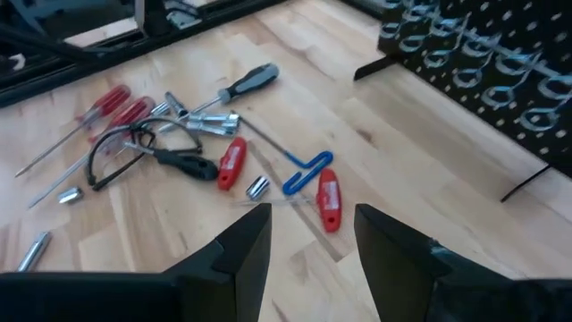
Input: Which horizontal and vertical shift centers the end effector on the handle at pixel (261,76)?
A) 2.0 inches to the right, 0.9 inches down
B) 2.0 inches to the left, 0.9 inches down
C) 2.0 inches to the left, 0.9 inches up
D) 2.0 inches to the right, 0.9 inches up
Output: C) 2.0 inches to the left, 0.9 inches up
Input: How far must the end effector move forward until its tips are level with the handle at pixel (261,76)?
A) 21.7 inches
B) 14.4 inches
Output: B) 14.4 inches
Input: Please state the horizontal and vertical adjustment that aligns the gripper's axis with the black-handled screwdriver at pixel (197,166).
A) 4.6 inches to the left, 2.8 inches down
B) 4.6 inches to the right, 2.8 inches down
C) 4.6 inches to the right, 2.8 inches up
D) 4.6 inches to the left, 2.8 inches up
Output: A) 4.6 inches to the left, 2.8 inches down
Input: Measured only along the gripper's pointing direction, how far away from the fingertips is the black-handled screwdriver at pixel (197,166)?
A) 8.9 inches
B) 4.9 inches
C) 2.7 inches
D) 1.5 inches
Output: A) 8.9 inches
